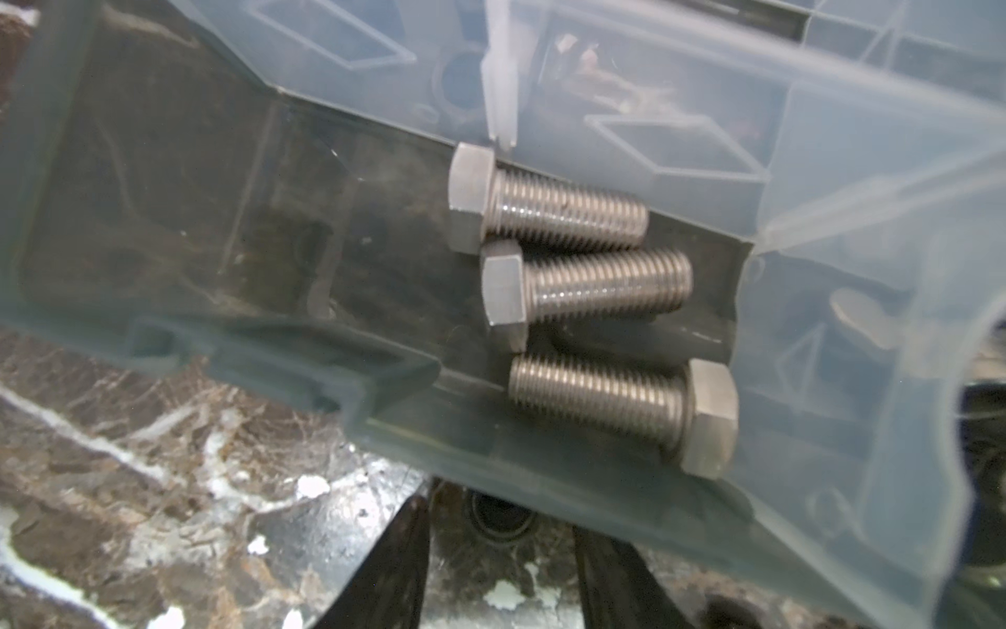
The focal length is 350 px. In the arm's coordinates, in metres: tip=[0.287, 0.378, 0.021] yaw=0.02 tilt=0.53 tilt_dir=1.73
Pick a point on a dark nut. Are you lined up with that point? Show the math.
Dark nut: at (499, 514)
Going straight down, the gripper lands at: (501, 499)
Offset right in the image ≈ -0.001 m
Offset up in the image ≈ -0.004 m
Image right, in the arm's axes = (cos(yaw), sin(yaw)) = (cos(0.02), sin(0.02)) = (1.000, 0.020)
Image up, in the arm's axes = (-sin(yaw), cos(yaw)) = (-0.020, 1.000)
Move = offset right × image right + offset up × image up = -0.001 × (1.000, 0.020) + (-0.004) × (-0.020, 1.000) = (-0.001, -0.004) m
Goal = tip + move = (0.287, 0.378) + (-0.001, -0.004) = (0.286, 0.374) m
Length of the move = √((-0.001)² + (-0.004)²) = 0.004 m
Lined up (within 0.02 m)? 0.004 < 0.02, so yes
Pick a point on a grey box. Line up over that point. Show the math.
Grey box: at (273, 355)
Going straight down, the gripper lands at: (501, 499)
Offset right in the image ≈ -0.032 m
Offset up in the image ≈ 0.042 m
Image right, in the arm's axes = (cos(yaw), sin(yaw)) = (cos(0.02), sin(0.02)) = (1.000, 0.020)
Image up, in the arm's axes = (-sin(yaw), cos(yaw)) = (-0.020, 1.000)
Move = offset right × image right + offset up × image up = -0.032 × (1.000, 0.020) + 0.042 × (-0.020, 1.000) = (-0.033, 0.041) m
Goal = tip + move = (0.287, 0.378) + (-0.033, 0.041) = (0.254, 0.419) m
Length of the move = √((-0.033)² + 0.041²) = 0.053 m
Lined up to begin with (within 0.02 m)? 0.053 ≥ 0.02, so no
